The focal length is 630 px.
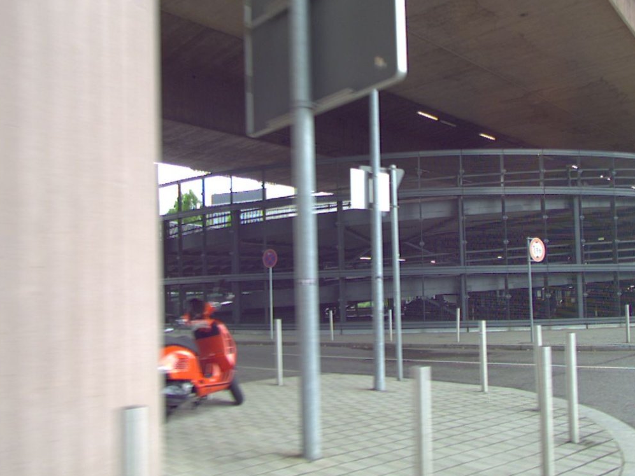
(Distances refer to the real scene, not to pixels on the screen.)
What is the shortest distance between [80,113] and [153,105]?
2.27ft

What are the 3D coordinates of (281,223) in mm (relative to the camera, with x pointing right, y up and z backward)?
(-1343, 520, -23297)

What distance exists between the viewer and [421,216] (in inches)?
866

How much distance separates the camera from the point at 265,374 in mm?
10485

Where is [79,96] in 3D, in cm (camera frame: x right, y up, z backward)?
(-134, 77, -349)

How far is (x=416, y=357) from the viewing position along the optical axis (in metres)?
14.1

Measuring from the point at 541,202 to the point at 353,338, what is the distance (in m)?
8.52

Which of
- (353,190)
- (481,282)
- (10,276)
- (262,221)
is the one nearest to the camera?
(10,276)

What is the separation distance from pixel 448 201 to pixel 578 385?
13.5 meters

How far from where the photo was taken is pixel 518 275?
73.3ft

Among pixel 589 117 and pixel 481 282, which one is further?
pixel 589 117

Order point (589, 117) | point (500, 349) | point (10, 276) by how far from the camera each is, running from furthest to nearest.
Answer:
1. point (589, 117)
2. point (500, 349)
3. point (10, 276)

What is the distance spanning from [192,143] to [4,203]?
28.8 meters

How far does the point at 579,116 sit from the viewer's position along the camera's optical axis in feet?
95.4

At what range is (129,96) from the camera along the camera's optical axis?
3.83 meters

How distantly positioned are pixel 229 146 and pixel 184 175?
7523 millimetres

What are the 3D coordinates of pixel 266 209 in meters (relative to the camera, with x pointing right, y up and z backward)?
(-1.91, 1.03, -23.31)

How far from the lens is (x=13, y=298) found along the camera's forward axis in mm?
3168

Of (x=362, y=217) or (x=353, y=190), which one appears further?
(x=362, y=217)

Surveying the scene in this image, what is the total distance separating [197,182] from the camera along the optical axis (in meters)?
24.8

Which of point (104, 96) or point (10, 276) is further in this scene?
point (104, 96)

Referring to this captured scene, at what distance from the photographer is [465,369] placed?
11.6 metres

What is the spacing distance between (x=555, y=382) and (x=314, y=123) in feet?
21.2
